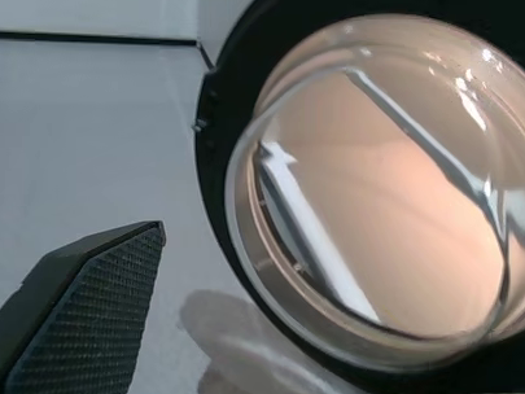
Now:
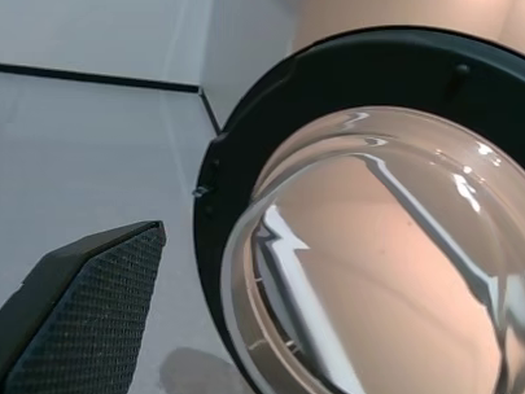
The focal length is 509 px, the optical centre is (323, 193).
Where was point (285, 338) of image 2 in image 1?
[292, 261]
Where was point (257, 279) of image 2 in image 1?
[261, 202]
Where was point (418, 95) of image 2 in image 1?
[409, 1]
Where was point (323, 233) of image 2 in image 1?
[323, 152]
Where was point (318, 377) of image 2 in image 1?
[326, 297]
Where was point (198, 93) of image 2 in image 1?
[197, 47]
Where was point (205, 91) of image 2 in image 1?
[203, 44]
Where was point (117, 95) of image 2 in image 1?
[114, 53]
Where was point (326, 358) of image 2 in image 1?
[331, 276]
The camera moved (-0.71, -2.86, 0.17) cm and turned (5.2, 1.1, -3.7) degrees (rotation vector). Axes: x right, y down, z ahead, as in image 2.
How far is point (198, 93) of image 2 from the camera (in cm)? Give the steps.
Same point in image 1: (197, 47)
Lens distortion: small
Corrected for the turn = (197, 47) rotated by (-5.2, -1.1, 3.7) degrees = (198, 87)
Disparity in y = 87 - 93 = -6 px, too small to triangulate
Depth by eye ≈ 185.8 cm
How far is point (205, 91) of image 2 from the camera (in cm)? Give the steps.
Same point in image 1: (203, 44)
Lens distortion: small
Corrected for the turn = (203, 44) rotated by (-5.2, -1.1, 3.7) degrees = (204, 85)
Disparity in y = 85 - 91 = -6 px, too small to triangulate
Depth by eye ≈ 175.7 cm
